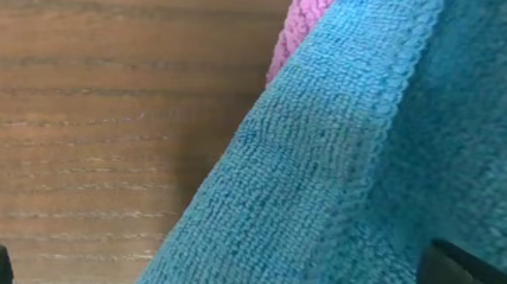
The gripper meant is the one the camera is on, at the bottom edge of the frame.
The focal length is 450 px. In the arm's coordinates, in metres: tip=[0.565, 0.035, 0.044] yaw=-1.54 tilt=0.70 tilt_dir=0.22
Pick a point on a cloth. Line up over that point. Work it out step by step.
Cloth: at (451, 121)
Spot straight below the gripper: (214, 274)
Error right in the image ≈ 0.061 m
Error up in the image ≈ 0.037 m
Image right, in the arm's axes = (cos(yaw), sin(yaw)) = (cos(-1.54), sin(-1.54)) = (0.031, -1.000)
Image up, in the arm's axes = (-sin(yaw), cos(yaw)) = (1.000, 0.031)
Move = error right × image right + error up × image up = 0.061 × (0.031, -1.000) + 0.037 × (1.000, 0.031) = (0.039, -0.060) m
Goal = tip + move = (0.565, 0.035) + (0.039, -0.060) = (0.604, -0.025) m
Length of the move = √(0.039² + (-0.060)²) = 0.072 m
Lined up before moving (within 0.02 m)? 0.072 ≥ 0.02, so no
